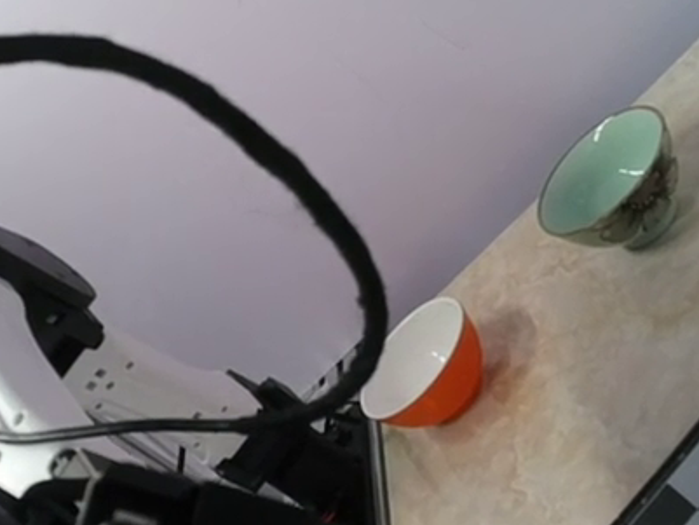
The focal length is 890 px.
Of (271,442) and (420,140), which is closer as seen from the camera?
(271,442)

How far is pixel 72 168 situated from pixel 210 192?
141 millimetres

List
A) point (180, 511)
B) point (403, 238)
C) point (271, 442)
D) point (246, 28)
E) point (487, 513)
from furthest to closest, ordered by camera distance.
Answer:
point (403, 238)
point (246, 28)
point (271, 442)
point (487, 513)
point (180, 511)

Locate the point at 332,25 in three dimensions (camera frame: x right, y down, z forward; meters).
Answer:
(-0.015, -0.219, 0.812)

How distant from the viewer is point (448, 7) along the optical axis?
80.8 centimetres

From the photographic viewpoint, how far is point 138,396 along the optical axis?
1.846 feet

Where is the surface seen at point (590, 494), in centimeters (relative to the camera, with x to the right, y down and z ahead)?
(15.0, 14.2, 53.3)

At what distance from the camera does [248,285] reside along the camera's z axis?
0.93 meters

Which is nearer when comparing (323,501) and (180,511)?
(180,511)

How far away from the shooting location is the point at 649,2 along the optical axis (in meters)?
0.81

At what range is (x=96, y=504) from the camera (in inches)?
6.78

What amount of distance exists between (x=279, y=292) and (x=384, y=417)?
278 mm

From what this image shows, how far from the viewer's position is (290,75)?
83.2cm

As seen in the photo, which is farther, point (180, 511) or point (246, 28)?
point (246, 28)

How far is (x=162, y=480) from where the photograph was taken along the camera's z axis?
178 millimetres

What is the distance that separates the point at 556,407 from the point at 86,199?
51.6 centimetres

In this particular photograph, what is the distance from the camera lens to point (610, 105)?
0.85 m

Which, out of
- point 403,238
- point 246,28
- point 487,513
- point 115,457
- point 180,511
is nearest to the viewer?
point 180,511

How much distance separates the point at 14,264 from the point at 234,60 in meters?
0.42

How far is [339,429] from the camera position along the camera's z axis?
857mm

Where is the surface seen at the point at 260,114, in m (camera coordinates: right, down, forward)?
(-0.085, -0.143, 0.847)

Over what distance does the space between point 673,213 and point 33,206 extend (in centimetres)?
61.1

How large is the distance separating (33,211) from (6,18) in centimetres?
20.2
